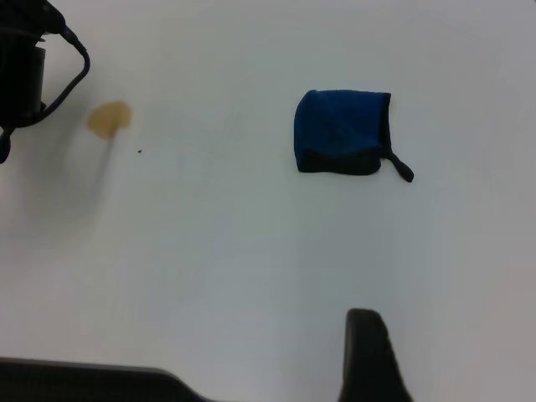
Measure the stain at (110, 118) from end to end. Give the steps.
Real size ≈ 5.4 cm
Opposite edges: (92, 131), (128, 106)
Size in pixels = √((128 - 92)² + (131 - 106)²) = 44 px
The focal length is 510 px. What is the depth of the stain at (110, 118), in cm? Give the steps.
Distance = focal length · real size / size in pixels = 510 · 5.4 / 44 = 62.6 cm
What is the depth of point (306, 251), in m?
0.53
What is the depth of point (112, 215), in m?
0.55
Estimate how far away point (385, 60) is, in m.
0.68
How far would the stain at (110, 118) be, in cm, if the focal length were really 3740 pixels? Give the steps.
Distance = focal length · real size / size in pixels = 3740 · 5.4 / 44 = 459.0 cm
